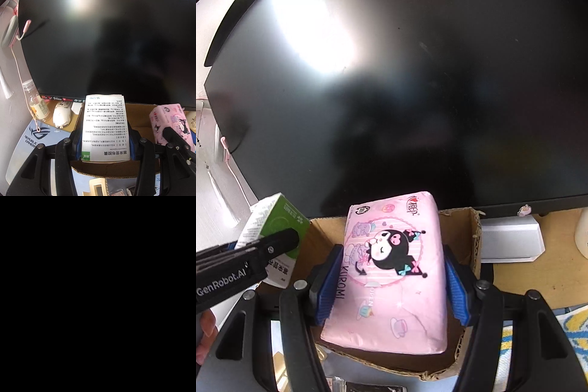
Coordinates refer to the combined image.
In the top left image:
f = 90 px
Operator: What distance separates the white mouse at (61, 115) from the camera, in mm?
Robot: The depth is 277 mm.
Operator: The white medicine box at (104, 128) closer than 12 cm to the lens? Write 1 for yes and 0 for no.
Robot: 1
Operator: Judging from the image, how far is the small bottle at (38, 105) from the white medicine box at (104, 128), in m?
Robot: Just about 0.254 m.
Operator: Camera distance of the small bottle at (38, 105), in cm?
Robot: 24.8 cm or so.
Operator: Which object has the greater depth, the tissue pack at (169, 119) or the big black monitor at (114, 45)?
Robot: My answer is the big black monitor.
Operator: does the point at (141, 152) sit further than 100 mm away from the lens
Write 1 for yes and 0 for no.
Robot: 0
